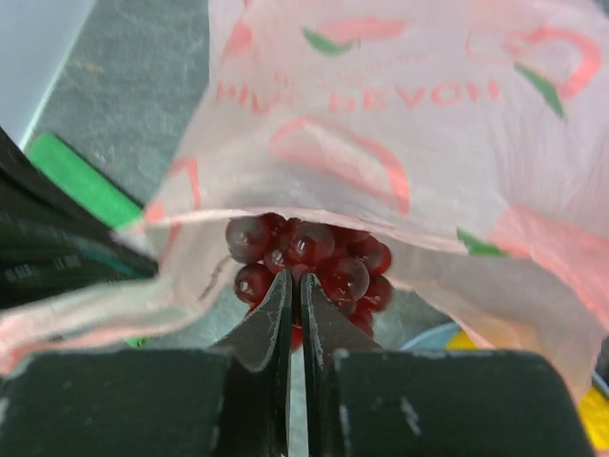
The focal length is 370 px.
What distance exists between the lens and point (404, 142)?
186 mm

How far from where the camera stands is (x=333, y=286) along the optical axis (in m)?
0.16

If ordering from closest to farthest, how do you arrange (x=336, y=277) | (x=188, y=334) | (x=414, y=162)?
(x=336, y=277) → (x=414, y=162) → (x=188, y=334)

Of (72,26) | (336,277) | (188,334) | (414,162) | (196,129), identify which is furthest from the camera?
(72,26)

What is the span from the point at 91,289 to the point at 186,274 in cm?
5.1

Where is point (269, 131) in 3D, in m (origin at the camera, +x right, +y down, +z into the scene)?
(-0.017, -0.050, 0.191)

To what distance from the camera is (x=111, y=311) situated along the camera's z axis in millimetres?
207

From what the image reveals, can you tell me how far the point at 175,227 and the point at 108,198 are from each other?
0.31 meters

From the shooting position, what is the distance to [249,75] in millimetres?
217

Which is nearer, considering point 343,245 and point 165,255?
point 343,245

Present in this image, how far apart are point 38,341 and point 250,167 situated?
156 millimetres

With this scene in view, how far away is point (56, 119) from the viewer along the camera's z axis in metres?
0.52

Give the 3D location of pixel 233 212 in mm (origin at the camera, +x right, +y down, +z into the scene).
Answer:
(-31, -8, 169)

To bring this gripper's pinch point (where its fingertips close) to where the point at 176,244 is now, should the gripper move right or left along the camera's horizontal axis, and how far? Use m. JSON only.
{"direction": "left", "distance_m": 0.069}

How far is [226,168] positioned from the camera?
182mm

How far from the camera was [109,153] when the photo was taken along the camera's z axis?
48.1 centimetres

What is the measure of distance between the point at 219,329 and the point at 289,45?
11.96 inches

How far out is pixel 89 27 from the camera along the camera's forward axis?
0.51m

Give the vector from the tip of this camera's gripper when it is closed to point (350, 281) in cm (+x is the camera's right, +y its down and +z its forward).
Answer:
(2.2, 0.1, 1.0)

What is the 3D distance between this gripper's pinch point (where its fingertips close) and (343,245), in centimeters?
3.4

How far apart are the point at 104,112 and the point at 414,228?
0.47 m

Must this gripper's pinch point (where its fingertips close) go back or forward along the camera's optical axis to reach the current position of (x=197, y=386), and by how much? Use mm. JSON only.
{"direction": "back", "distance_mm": 117}

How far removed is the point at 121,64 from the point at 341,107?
1.376ft

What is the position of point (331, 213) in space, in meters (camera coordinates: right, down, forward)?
(0.013, -0.007, 0.165)

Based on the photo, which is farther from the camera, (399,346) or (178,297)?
(399,346)

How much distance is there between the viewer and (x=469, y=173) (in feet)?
0.59
